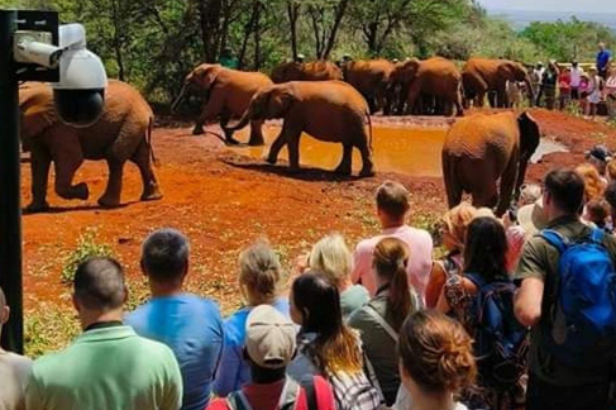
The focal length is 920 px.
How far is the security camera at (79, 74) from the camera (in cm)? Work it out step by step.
Endpoints: (83, 25), (72, 125)
Physical size: about 38.3 cm
Size in pixels = sqrt((83 - 72)^2 + (125 - 25)^2) = 101 px
Distance from the camera = focal length * physical size / size in pixels = 920 * 38.3 / 101 = 348.9 cm
